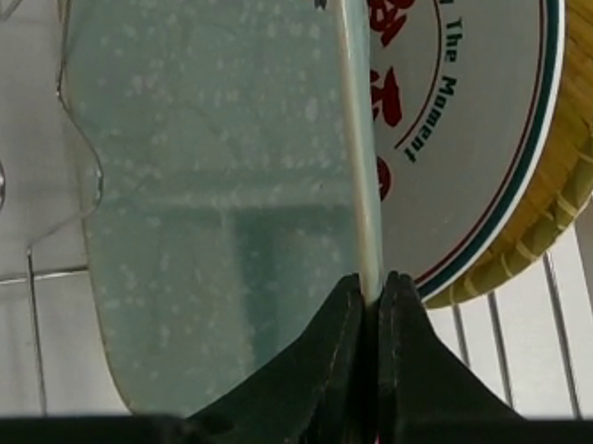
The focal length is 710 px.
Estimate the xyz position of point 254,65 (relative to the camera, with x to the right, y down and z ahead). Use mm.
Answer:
(-10, -40, 181)

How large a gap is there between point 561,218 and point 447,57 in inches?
2.37

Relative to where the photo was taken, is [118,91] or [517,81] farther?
[118,91]

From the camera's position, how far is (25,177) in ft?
0.957

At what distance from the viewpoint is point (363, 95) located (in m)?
0.155

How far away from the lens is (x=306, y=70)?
169mm

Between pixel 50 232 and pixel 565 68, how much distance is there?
0.661 feet

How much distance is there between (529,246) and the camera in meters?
0.208

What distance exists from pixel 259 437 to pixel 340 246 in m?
0.097

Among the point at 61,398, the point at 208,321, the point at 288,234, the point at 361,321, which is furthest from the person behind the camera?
the point at 61,398

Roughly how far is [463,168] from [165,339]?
10.0cm

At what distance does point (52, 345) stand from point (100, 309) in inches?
2.61

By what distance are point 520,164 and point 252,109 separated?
7.3 centimetres

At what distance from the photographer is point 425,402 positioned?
8.0cm

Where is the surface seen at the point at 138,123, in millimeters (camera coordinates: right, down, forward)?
(-45, -29, 214)

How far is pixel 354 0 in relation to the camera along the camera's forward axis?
0.522 feet

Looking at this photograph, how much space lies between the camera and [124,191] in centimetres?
22.0

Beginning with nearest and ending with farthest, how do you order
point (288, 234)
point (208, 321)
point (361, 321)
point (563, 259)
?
1. point (361, 321)
2. point (288, 234)
3. point (208, 321)
4. point (563, 259)

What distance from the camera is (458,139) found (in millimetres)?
208

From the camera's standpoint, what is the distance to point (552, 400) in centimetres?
37.4

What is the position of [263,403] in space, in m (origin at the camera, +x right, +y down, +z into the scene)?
(-0.004, 0.021, 0.083)

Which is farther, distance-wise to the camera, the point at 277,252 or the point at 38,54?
the point at 38,54
